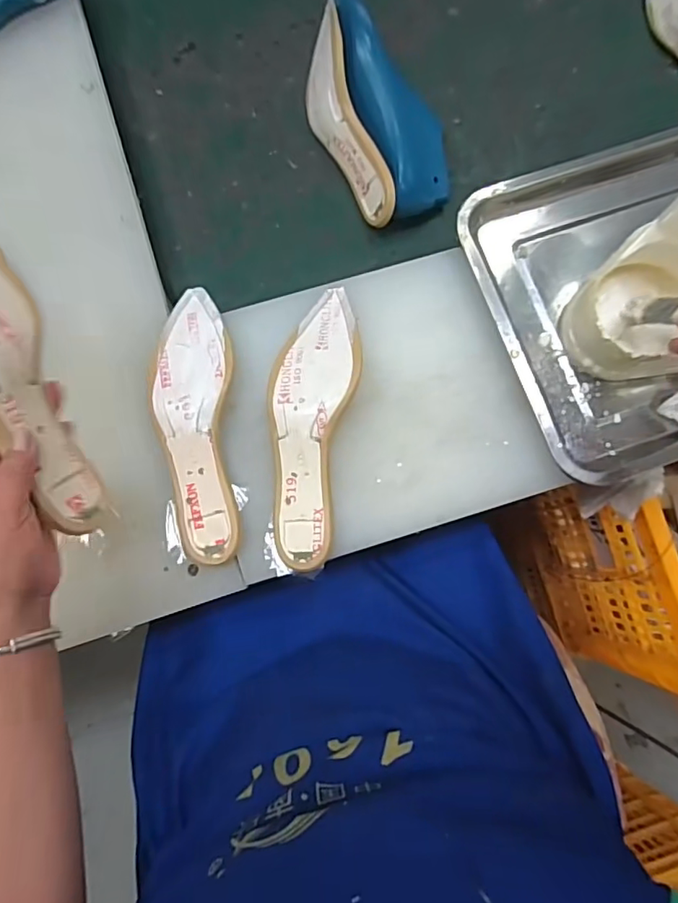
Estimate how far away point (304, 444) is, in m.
0.45
